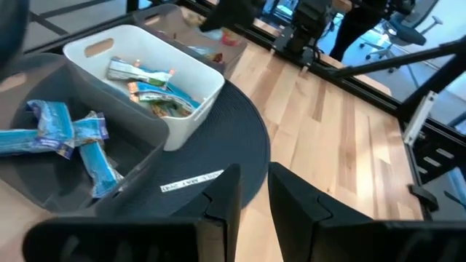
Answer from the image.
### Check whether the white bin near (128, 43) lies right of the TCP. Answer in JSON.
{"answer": false}

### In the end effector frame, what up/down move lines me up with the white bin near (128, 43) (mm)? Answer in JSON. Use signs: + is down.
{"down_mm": -63}

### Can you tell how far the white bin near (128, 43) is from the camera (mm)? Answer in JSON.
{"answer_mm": 401}

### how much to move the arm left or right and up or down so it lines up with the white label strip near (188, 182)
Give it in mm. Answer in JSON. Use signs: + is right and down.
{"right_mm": -76, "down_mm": 122}

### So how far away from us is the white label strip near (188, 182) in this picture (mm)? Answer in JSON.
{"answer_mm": 331}

